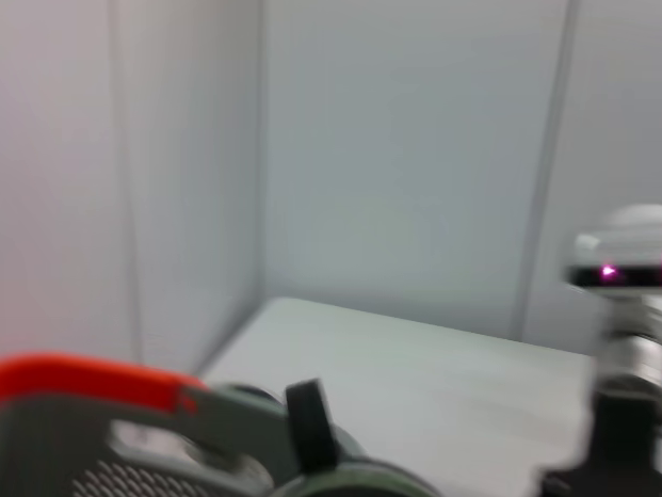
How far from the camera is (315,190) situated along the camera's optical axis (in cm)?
94.6

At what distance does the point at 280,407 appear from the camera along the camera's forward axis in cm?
39.4

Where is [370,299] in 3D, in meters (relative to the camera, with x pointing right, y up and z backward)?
(0.060, -0.078, -0.991)

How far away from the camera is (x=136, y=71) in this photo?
1.879 ft

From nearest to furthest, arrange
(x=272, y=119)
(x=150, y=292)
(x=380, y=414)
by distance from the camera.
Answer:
1. (x=150, y=292)
2. (x=380, y=414)
3. (x=272, y=119)

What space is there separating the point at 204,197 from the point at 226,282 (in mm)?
149

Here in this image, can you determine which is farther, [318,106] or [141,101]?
[318,106]

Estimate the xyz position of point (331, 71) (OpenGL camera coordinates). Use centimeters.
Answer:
(0.0, 23.9, -88.1)

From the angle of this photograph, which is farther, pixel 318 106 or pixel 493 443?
pixel 318 106

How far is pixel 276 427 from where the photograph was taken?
0.390 metres

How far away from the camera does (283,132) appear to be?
923 millimetres

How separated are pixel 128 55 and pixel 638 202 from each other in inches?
26.22

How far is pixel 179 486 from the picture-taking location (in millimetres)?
433

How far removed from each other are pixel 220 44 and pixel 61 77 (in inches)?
11.40

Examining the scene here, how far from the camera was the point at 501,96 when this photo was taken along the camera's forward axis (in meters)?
0.855

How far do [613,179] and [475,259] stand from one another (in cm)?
20.9

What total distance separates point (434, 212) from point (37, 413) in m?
0.622

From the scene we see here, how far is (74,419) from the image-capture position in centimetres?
43.4

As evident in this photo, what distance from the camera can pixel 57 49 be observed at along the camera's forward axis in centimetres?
46.7

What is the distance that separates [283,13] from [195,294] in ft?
1.286

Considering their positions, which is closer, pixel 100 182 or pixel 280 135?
pixel 100 182

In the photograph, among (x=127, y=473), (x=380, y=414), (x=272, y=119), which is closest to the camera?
(x=127, y=473)

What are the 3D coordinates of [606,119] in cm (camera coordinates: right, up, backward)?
(35.2, 16.5, -84.1)
